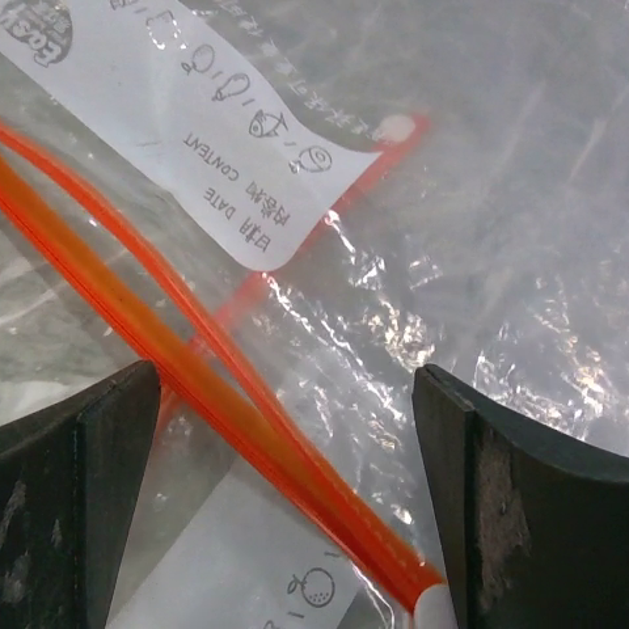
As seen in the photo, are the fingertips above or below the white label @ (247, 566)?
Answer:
The fingertips appear above the white label @ (247, 566) in the photo.
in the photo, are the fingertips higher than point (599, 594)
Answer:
Yes.
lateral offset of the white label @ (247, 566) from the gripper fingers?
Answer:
16 millimetres to the left or so.
